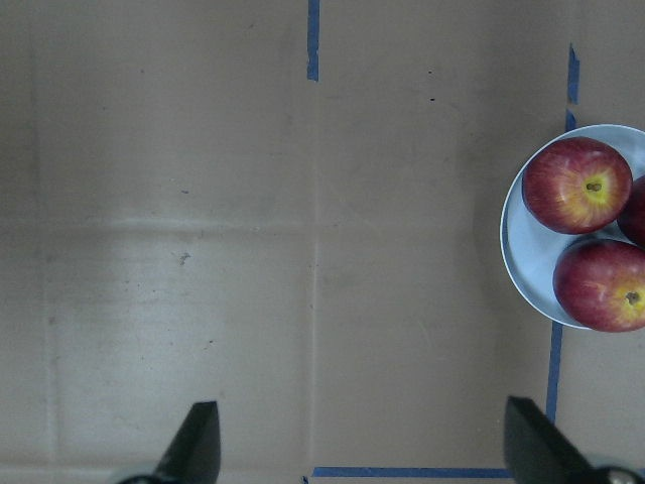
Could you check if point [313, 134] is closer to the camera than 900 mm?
yes
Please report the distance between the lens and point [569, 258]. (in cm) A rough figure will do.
Point [569, 258] sits about 40 cm away.
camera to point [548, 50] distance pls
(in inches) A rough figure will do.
16 in from the camera.
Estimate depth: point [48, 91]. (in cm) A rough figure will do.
41 cm.
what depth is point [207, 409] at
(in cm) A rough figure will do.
That's 14 cm.
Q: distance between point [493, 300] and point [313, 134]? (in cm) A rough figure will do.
23 cm
